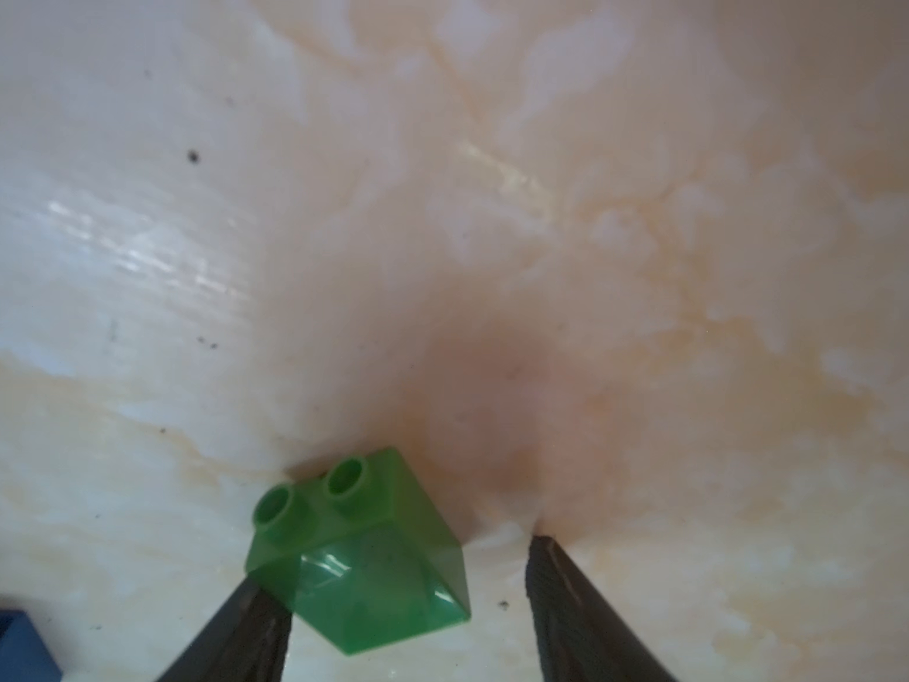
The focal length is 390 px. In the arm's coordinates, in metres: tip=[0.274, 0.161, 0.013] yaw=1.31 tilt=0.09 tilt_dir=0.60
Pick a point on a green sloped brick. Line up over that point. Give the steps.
Green sloped brick: pixel (361, 548)
Where the gripper would land: (411, 563)
Error right in the picture ≈ -0.010 m
Error up in the picture ≈ 0.025 m
Picture right, in the arm's axes = (cos(yaw), sin(yaw)) = (cos(1.31), sin(1.31)) = (0.258, 0.966)
Picture up, in the arm's axes = (-sin(yaw), cos(yaw)) = (-0.966, 0.258)
Move = error right × picture right + error up × picture up = -0.010 × (0.258, 0.966) + 0.025 × (-0.966, 0.258) = (-0.027, -0.003) m
Goal = tip + move = (0.274, 0.161) + (-0.027, -0.003) = (0.247, 0.158) m
Length of the move = √((-0.027)² + (-0.003)²) = 0.027 m
Lined up already (within 0.02 m)? 0.027 ≥ 0.02, so no
